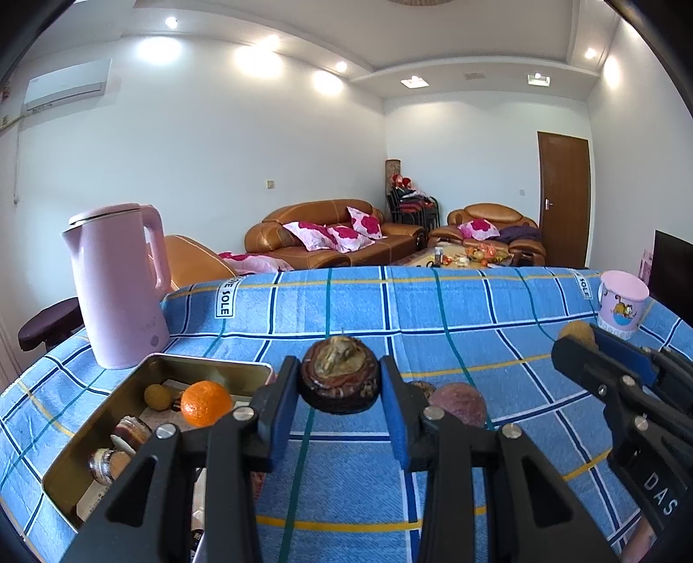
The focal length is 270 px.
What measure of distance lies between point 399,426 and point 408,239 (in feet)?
10.128

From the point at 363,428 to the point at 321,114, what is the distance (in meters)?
3.554

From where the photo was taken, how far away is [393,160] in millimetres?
3998

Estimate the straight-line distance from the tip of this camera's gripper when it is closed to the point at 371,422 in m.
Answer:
0.104

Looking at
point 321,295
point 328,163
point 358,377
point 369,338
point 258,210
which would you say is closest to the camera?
point 358,377

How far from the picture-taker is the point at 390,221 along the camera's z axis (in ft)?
13.046

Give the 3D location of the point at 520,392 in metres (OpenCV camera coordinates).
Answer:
(0.180, 0.095, 0.205)

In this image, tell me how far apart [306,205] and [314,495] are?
9.043 feet

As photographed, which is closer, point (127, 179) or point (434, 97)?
point (127, 179)

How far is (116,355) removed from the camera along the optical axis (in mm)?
256

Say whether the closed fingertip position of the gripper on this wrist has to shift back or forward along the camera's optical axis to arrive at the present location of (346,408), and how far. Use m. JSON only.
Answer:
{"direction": "back", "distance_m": 0.030}

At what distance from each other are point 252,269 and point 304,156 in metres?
2.048

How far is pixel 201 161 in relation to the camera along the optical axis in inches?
73.36

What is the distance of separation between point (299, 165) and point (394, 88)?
2347mm

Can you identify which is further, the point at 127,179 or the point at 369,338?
the point at 127,179

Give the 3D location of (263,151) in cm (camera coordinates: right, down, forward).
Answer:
(-77.2, -147.7, 233.1)

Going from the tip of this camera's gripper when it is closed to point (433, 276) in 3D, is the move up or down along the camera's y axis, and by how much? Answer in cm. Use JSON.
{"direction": "up", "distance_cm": 6.3}

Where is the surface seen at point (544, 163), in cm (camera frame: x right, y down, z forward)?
(301.0, -195.4, 262.5)

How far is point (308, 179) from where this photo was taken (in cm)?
286.3

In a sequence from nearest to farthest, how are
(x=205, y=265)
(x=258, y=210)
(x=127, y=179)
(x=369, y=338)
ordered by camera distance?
1. (x=369, y=338)
2. (x=205, y=265)
3. (x=127, y=179)
4. (x=258, y=210)

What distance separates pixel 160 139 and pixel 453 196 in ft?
12.744

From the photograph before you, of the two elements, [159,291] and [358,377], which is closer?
[358,377]

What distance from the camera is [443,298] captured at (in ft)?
1.136

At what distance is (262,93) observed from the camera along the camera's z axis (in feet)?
6.897

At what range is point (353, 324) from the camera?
1.117 feet

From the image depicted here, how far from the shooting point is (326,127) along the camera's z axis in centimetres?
291.1

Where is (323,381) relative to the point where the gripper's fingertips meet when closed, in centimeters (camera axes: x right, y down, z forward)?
(-0.6, -0.1, -2.8)
